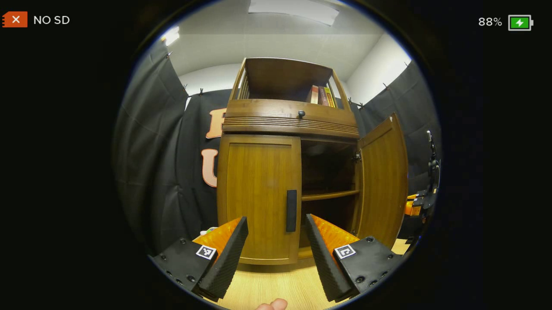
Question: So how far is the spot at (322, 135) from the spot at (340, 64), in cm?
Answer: 242.5

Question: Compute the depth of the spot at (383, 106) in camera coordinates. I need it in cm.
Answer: 106.8

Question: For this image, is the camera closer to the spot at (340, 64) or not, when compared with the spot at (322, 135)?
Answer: no

